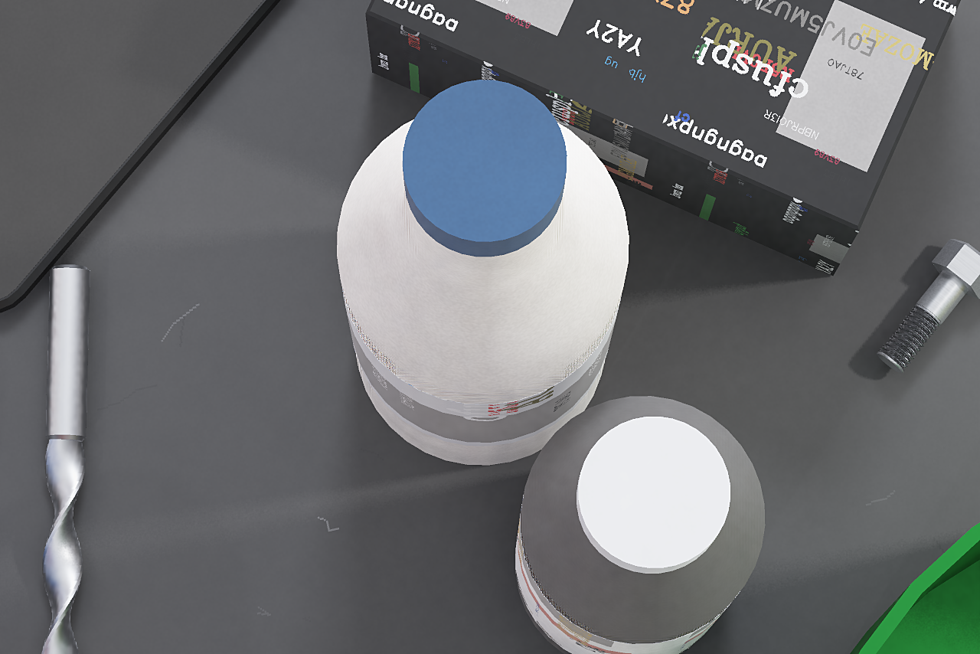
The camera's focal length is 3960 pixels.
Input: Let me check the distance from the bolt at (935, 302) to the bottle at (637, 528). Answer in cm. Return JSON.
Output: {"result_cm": 18.5}
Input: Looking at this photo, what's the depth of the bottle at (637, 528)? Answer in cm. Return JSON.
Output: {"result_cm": 77.7}
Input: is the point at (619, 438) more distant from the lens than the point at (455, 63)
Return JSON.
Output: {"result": false}
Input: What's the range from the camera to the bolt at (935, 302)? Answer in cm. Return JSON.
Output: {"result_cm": 93.9}
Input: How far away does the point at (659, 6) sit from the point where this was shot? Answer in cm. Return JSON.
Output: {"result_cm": 89.3}
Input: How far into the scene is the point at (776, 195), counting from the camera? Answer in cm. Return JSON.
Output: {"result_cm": 88.8}
